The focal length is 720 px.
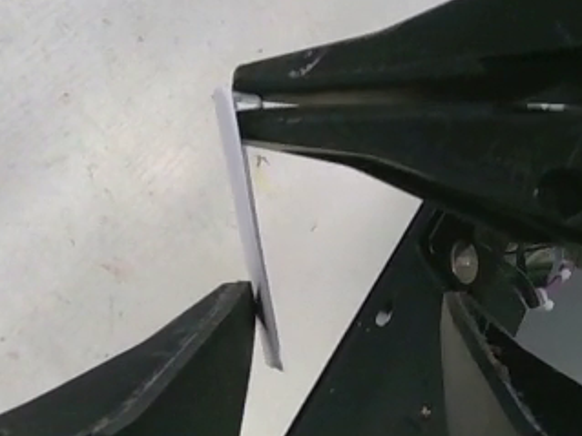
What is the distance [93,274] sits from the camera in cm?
31.8

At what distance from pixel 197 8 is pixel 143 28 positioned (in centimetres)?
3.6

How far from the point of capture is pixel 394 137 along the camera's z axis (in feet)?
0.43

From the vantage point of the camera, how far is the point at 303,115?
14.4cm

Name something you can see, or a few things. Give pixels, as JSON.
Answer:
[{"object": "cover", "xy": [250, 214]}]

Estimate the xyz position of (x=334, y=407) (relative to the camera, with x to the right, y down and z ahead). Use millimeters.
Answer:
(25, 105, 396)

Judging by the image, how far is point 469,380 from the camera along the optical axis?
10.3 cm

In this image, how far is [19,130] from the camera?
305 millimetres

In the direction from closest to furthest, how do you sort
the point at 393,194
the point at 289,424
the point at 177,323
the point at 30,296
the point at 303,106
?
the point at 177,323, the point at 303,106, the point at 30,296, the point at 289,424, the point at 393,194

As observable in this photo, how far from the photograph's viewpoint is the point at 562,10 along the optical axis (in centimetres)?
10.8

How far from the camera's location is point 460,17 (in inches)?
4.79

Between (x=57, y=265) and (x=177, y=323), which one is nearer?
(x=177, y=323)

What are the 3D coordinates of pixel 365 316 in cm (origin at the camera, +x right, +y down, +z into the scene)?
(4.5, 5.8, 42.3)

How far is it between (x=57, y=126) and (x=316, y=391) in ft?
0.62

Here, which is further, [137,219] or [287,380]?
[287,380]

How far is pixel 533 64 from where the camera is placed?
116 mm

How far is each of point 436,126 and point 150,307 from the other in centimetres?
23.4

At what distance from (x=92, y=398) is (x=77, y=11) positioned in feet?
0.89
